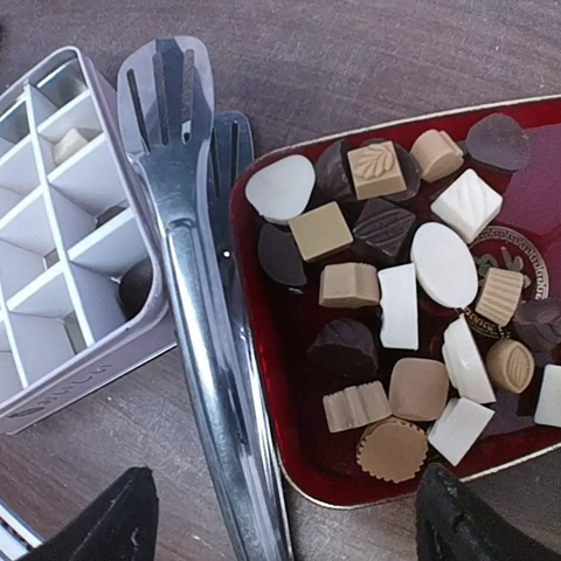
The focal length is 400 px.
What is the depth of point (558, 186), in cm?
17.3
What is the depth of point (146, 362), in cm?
19.7
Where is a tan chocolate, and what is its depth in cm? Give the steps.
Pixel: (320, 230)
Opposite edges: (296, 243), (345, 222)
Apparent span = √((345 - 296)² + (243 - 222)²) = 53 px
True span ≈ 2.4 cm
Distance = focal length × true span / apparent span = 400 × 2.4 / 53 = 18.1 cm
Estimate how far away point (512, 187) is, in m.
0.18
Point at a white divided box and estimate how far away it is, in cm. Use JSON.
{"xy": [21, 244], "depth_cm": 19.5}
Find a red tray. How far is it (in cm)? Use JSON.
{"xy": [551, 210], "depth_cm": 17.2}
